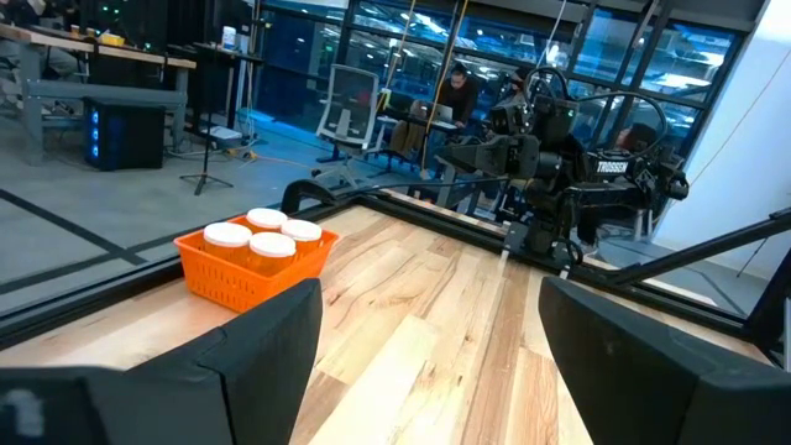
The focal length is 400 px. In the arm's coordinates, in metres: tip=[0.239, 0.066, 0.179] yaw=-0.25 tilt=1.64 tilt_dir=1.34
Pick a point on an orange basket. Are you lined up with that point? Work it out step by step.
Orange basket: at (220, 279)
Where the gripper would land if lowered straight down: below the picture
Gap right in the picture: about -0.151 m
Gap up in the picture: about 0.256 m
Picture right, in the arm's axes = (cos(yaw), sin(yaw)) = (cos(-0.25), sin(-0.25)) = (0.969, -0.247)
Picture up, in the arm's axes = (-sin(yaw), cos(yaw)) = (0.247, 0.969)
Move = gap right * picture right + gap up * picture up = -0.151 * (0.969, -0.247) + 0.256 * (0.247, 0.969) = (-0.083, 0.285) m
Goal = tip + move = (0.239, 0.066) + (-0.083, 0.285) = (0.156, 0.351) m
Length of the move = sqrt((-0.083)^2 + 0.285^2) = 0.297 m
Lined up (within 0.02 m)? 0.297 >= 0.02, so no
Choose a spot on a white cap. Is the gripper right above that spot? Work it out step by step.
White cap: at (224, 234)
Where the gripper would land if lowered straight down: below the picture
Gap right in the picture: about -0.162 m
Gap up in the picture: about 0.279 m
Picture right, in the arm's axes = (cos(yaw), sin(yaw)) = (cos(-0.25), sin(-0.25)) = (0.969, -0.247)
Picture up, in the arm's axes = (-sin(yaw), cos(yaw)) = (0.247, 0.969)
Move = gap right * picture right + gap up * picture up = -0.162 * (0.969, -0.247) + 0.279 * (0.247, 0.969) = (-0.088, 0.310) m
Goal = tip + move = (0.239, 0.066) + (-0.088, 0.310) = (0.151, 0.376) m
Length of the move = sqrt((-0.088)^2 + 0.310^2) = 0.322 m
Lined up (within 0.02 m)? 0.322 >= 0.02, so no
